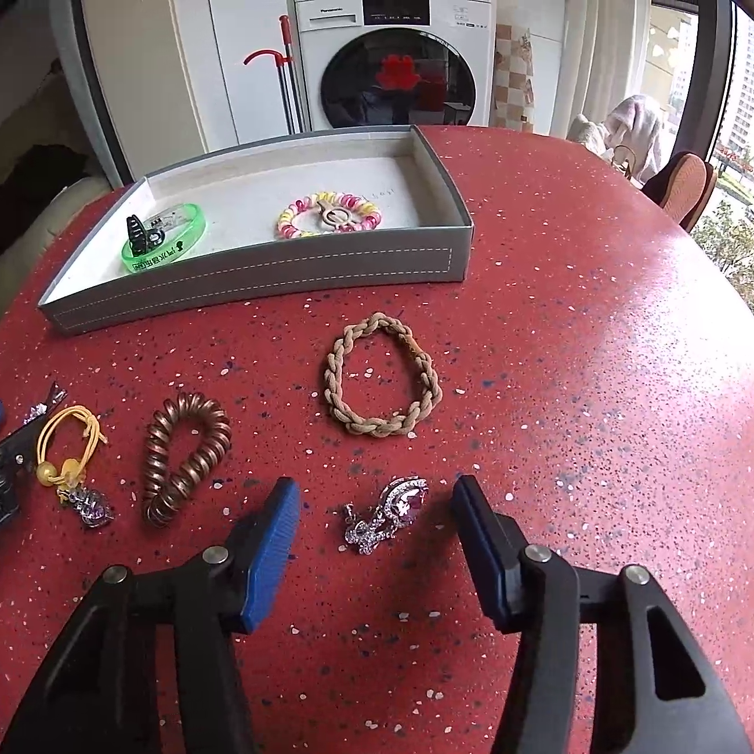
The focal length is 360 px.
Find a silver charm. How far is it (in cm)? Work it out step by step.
Pixel: (398, 506)
Opposite edges: (344, 538), (425, 482)
Span in pixels = sqrt((425 - 344)**2 + (538 - 482)**2) = 98 px
True span ~ 3.3 cm
Depth = focal length * true span / span in pixels = 360 * 3.3 / 98 = 12.1 cm
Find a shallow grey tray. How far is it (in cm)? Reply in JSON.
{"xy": [240, 187], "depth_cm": 27.7}
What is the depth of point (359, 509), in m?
0.126
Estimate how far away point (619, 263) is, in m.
0.202
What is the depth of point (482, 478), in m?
0.130
